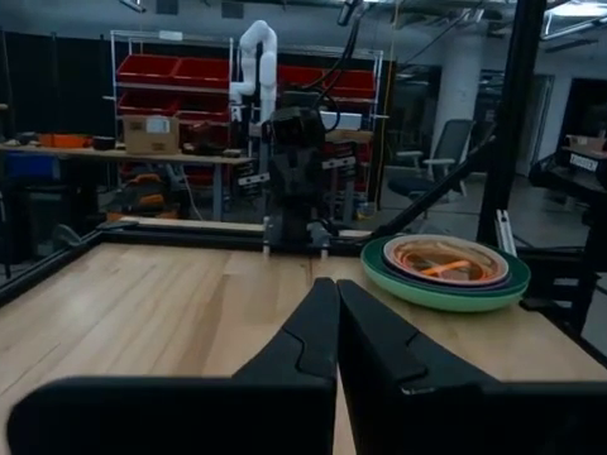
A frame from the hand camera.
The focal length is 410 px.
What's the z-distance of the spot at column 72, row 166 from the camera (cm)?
Approx. 336.0 centimeters

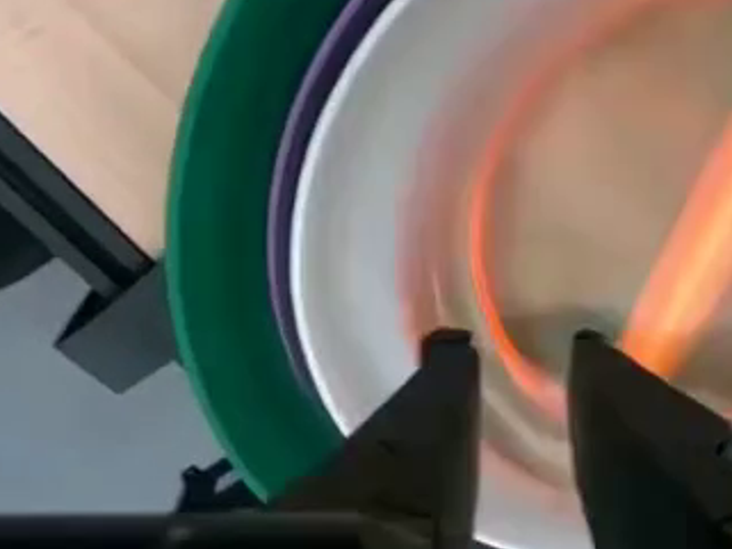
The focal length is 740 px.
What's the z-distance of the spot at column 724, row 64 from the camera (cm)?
Approx. 16.9 centimeters

